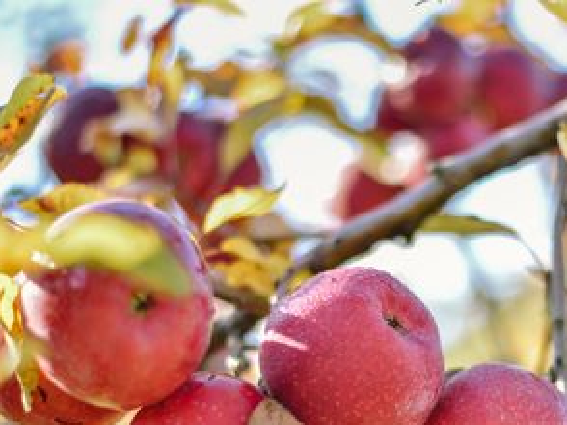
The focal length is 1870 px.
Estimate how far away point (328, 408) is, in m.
0.68
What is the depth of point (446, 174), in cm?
92.4
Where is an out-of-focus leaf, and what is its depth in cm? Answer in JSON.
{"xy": [120, 252], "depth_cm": 57.4}
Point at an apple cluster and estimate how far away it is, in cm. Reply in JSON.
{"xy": [321, 385], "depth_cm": 68.3}
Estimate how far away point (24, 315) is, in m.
0.66
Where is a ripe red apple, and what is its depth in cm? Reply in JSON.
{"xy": [120, 319], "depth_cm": 64.5}
